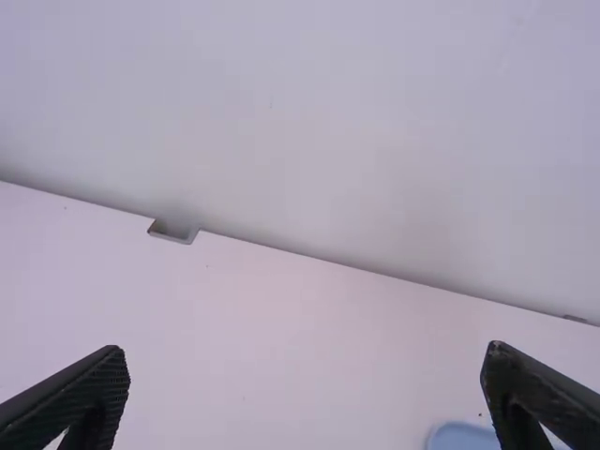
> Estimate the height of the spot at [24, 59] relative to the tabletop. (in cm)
18.4 cm
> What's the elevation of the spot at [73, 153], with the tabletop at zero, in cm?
6.3 cm
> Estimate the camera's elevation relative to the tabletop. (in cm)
38.1 cm
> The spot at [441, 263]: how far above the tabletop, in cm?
3.2 cm
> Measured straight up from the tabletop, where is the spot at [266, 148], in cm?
14.3 cm
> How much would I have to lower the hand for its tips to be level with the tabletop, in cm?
29.1 cm
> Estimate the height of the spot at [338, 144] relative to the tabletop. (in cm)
17.2 cm
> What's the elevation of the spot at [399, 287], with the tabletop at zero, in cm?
0.0 cm
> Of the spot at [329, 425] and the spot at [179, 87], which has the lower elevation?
the spot at [329, 425]
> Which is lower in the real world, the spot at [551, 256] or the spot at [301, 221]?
the spot at [301, 221]
